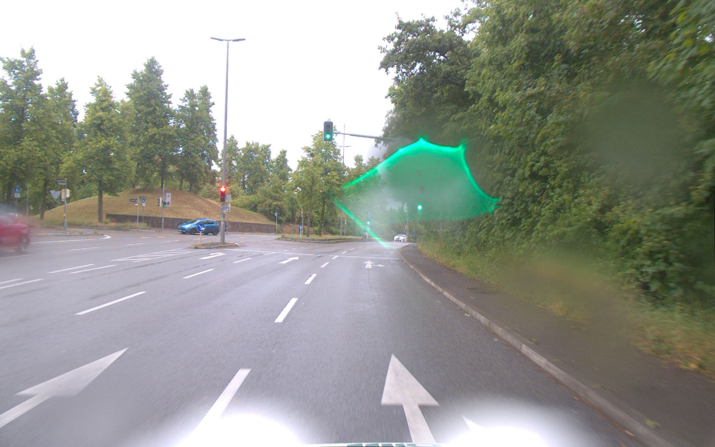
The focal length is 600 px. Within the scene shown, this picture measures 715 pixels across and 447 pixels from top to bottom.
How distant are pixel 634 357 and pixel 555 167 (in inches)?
259

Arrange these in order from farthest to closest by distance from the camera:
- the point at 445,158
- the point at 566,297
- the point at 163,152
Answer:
the point at 163,152 > the point at 445,158 > the point at 566,297

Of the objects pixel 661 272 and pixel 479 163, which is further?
pixel 479 163

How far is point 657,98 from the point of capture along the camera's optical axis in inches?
369

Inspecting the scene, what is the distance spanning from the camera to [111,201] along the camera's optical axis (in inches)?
2854

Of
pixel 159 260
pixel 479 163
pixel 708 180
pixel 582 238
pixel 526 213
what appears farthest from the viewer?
pixel 159 260

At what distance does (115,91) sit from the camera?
198 feet

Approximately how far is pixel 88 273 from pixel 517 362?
12508mm

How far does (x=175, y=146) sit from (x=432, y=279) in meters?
64.4

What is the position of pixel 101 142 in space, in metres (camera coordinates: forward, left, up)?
(57.34, 24.93, 7.04)

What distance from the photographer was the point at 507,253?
16.9 meters

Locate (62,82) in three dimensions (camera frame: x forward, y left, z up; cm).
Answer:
(6236, 3118, 1354)

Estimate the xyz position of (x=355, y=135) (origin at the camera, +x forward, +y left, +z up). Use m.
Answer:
(33.30, 0.43, 4.47)

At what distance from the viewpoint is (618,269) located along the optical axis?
9596 mm

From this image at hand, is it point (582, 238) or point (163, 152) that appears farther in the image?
point (163, 152)

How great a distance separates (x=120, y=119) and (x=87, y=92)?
508cm

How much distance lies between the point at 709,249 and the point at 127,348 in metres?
7.16

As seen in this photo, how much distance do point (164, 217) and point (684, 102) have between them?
56199 millimetres

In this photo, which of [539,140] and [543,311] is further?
[539,140]

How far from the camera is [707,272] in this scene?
310 inches

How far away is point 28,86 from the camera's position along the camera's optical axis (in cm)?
4726

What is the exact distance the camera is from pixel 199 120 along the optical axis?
76.2 meters

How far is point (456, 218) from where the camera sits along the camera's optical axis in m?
28.4
